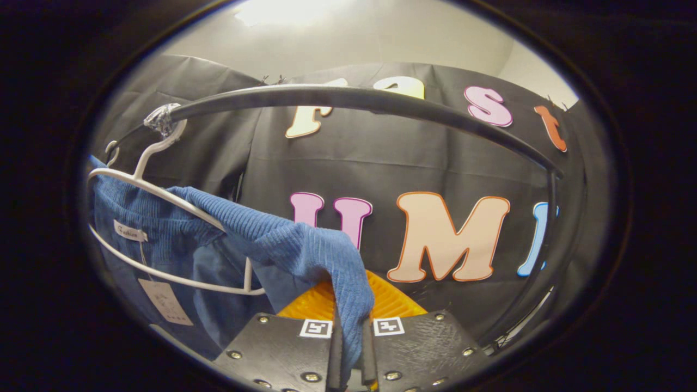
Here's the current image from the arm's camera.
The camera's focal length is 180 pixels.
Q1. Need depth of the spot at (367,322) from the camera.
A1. about 6.9 cm

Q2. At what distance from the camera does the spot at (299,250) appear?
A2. about 11.0 cm

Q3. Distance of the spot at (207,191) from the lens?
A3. about 55.1 cm

